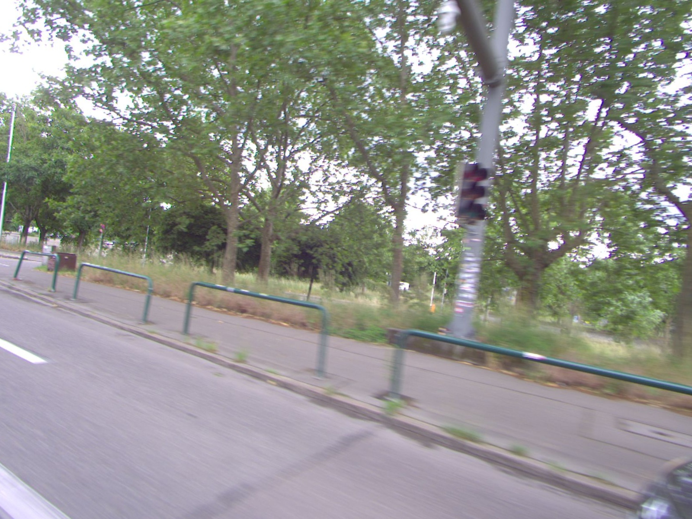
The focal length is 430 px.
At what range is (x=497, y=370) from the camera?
7.70m

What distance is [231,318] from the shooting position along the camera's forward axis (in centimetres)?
1008

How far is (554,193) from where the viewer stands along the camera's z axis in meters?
9.76

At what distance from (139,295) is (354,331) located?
6.88m

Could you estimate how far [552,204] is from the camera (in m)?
19.1

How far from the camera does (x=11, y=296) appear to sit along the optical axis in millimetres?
9571

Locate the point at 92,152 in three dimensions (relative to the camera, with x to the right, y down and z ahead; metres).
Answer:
(-9.82, -3.99, 16.40)

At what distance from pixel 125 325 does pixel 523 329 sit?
26.5 ft

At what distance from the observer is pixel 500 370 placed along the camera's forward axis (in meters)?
7.72

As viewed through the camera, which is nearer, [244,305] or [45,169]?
[244,305]

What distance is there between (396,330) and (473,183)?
3.29 meters

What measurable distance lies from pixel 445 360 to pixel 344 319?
2455 mm

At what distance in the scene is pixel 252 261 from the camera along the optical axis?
1059 inches

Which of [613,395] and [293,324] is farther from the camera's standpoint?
[293,324]

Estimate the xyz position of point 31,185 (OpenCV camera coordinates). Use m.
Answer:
(-24.58, -5.55, 32.95)

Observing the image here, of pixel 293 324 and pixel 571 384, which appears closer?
pixel 571 384

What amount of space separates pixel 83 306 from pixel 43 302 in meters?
1.03

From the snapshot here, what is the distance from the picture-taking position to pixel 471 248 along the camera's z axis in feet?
27.6

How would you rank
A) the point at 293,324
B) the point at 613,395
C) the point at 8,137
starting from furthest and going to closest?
1. the point at 8,137
2. the point at 293,324
3. the point at 613,395

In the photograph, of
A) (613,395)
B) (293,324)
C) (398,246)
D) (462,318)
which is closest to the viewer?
(613,395)

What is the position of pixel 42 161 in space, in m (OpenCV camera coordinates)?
(-24.11, -7.44, 33.48)

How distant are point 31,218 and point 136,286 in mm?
35526

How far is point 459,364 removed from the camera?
774 cm
